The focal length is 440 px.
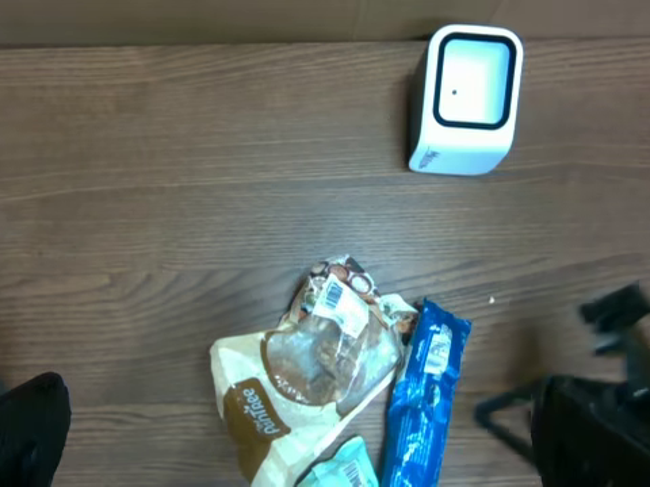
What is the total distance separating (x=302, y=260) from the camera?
0.444 meters

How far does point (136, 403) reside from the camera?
39.9 cm

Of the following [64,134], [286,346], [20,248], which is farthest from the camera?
[64,134]

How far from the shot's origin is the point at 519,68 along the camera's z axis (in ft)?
1.372

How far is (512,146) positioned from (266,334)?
1.099ft

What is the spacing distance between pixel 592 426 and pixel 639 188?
1.742 ft

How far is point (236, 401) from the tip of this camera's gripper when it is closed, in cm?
30.2

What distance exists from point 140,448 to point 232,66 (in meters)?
0.402

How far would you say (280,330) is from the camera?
40.4 cm

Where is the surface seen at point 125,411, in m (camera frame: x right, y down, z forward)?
(-0.187, 0.158, 0.397)

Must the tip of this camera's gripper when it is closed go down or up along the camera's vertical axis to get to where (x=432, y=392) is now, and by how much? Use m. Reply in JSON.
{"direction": "down", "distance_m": 0.100}

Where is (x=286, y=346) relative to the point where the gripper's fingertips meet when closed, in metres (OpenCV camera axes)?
(-0.028, 0.059, 0.297)

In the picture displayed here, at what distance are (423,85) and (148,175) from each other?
0.951ft

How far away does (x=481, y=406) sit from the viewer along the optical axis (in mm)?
432

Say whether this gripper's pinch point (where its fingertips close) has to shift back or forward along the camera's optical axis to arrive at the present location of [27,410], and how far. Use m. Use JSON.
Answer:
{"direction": "back", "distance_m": 0.025}

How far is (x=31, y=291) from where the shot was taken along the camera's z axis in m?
0.410

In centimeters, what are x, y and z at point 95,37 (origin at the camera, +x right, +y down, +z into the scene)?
(-25.3, -22.8, 46.6)

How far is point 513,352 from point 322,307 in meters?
0.201

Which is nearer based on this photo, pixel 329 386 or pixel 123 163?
pixel 329 386

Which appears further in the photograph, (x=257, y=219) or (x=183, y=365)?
(x=257, y=219)

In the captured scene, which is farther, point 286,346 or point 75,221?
point 75,221

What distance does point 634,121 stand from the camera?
516mm

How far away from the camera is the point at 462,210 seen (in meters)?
0.473

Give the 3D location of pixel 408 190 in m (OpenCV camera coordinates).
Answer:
(0.087, -0.056, 0.472)

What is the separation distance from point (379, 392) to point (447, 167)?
236mm

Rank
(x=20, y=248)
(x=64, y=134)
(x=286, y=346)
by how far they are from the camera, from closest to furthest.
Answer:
(x=286, y=346) < (x=20, y=248) < (x=64, y=134)

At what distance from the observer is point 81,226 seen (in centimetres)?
42.8
